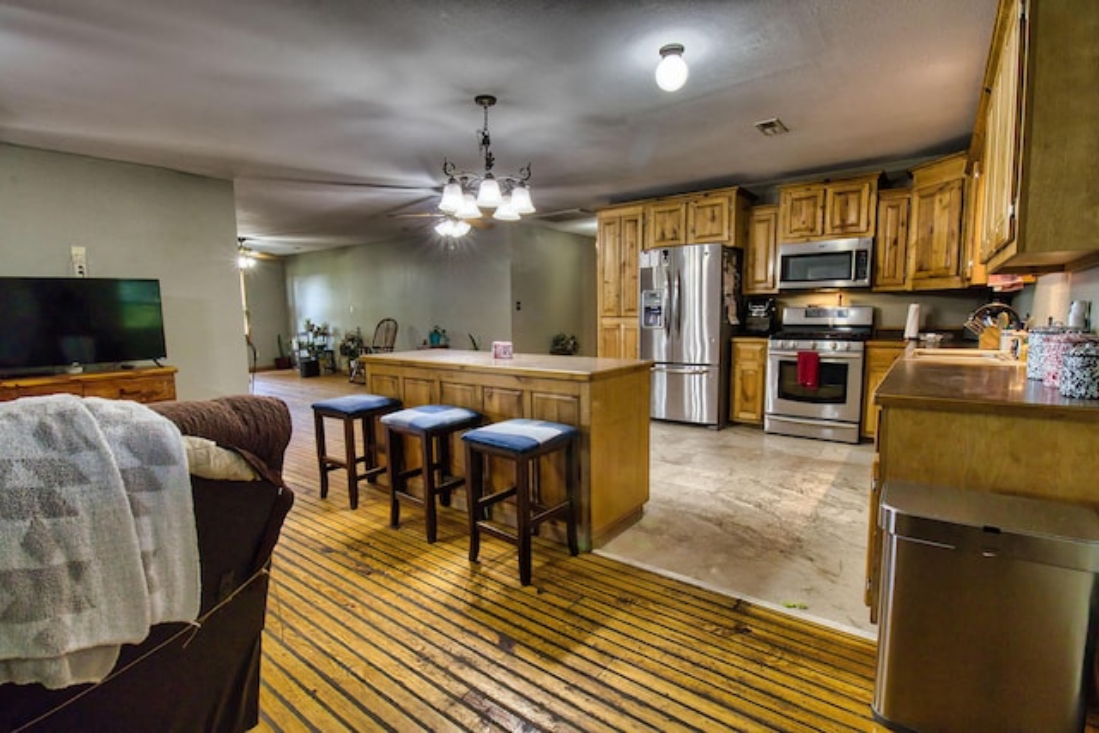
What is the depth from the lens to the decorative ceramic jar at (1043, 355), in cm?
205.0
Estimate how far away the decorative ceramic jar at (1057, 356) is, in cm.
189.1
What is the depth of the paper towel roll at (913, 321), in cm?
444.5
